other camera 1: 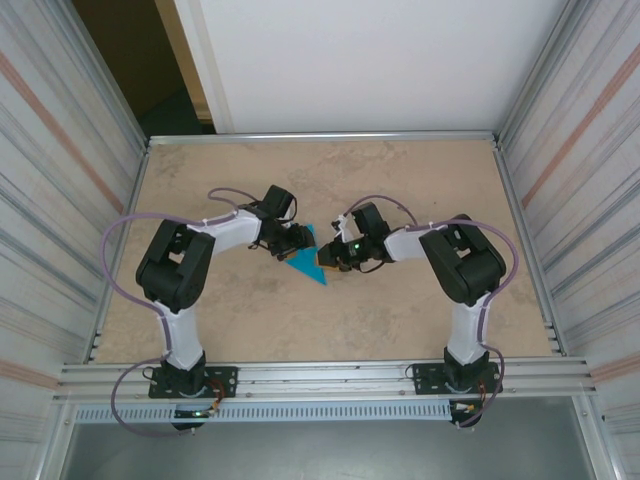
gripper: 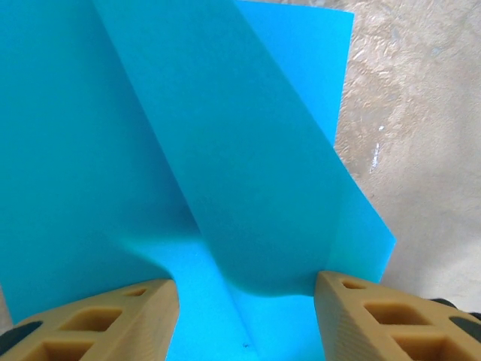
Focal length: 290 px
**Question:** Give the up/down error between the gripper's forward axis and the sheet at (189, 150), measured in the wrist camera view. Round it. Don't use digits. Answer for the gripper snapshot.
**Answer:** up: two inches

